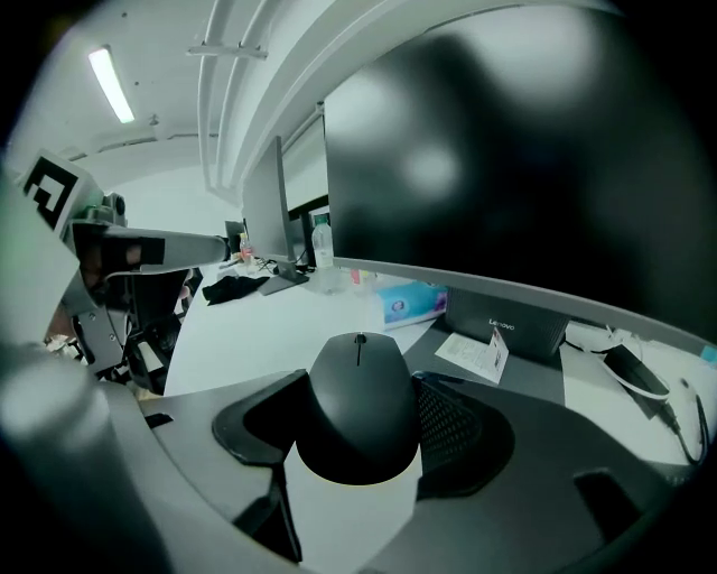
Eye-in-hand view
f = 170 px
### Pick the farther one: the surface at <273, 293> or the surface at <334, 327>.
The surface at <273, 293> lies farther out.

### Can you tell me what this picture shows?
A wide-angle view of a white office desk with a dark computer mouse between the gripper's black fingers, in front of a large monitor.

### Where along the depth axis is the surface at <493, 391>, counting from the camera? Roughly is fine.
Around 6 cm.

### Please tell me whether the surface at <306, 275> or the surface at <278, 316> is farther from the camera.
Farther: the surface at <306, 275>

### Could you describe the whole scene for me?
A gripper's black fingers are on either side of a dark computer mouse at a white desk, with a large, dark-screened monitor filling the upper right. Behind the mouse are a blue and white package, a folded card and a black Lenovo-branded object, with cables to the right. Farther back on the left are another monitor, bottles, a dark cloth and a piece of equipment with a black and white square marker, beneath white pipes and a lit ceiling lamp.

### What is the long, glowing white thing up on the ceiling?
A fluorescent-style ceiling light

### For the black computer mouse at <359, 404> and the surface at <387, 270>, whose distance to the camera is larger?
The surface at <387, 270> is more distant.

